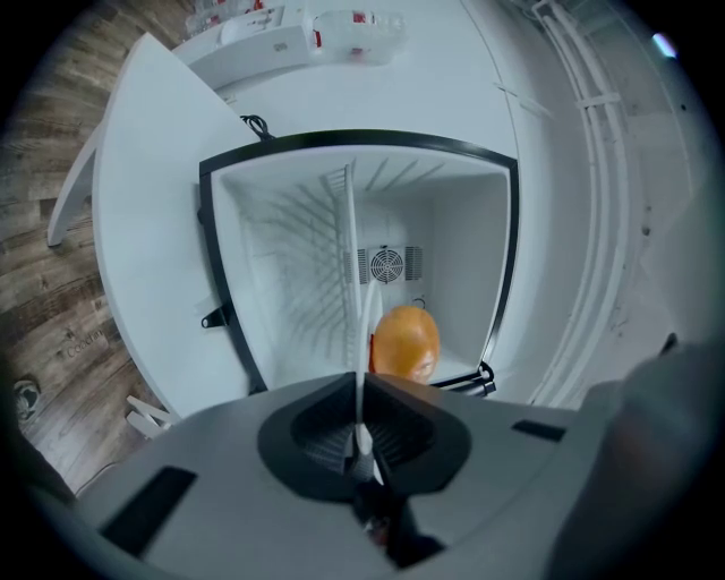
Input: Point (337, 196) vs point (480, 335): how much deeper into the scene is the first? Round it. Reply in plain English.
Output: Just about 0.07 m.
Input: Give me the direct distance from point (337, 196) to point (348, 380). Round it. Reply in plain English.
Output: It comes to 0.37 m.
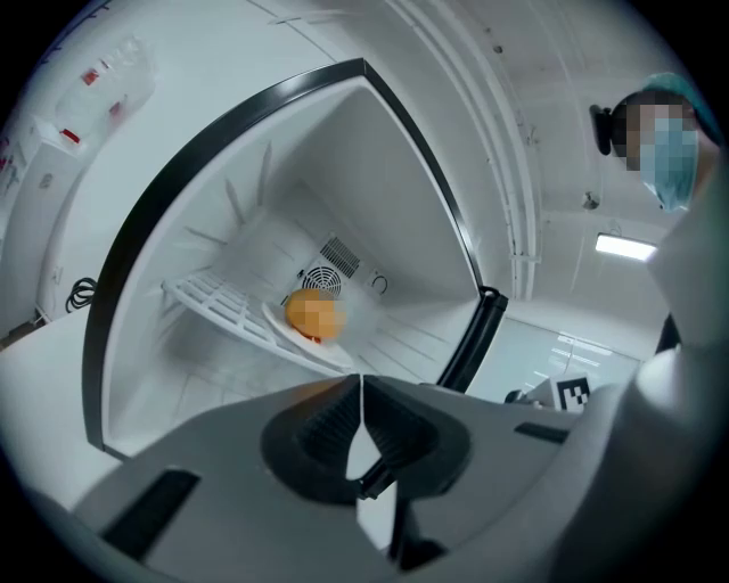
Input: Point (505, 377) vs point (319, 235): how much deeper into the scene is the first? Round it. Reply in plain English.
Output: Just about 1.59 m.
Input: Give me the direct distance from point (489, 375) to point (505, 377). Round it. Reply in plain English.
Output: It comes to 0.24 m.
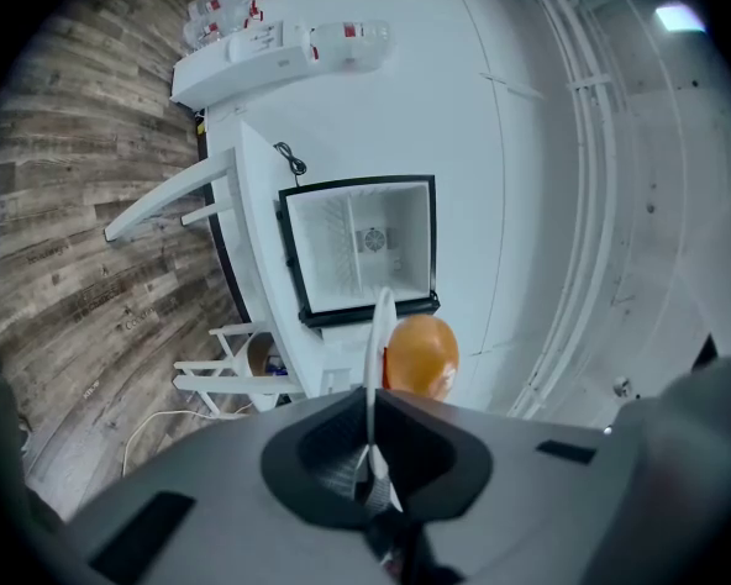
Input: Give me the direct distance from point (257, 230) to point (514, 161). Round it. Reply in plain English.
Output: It comes to 1.74 m.
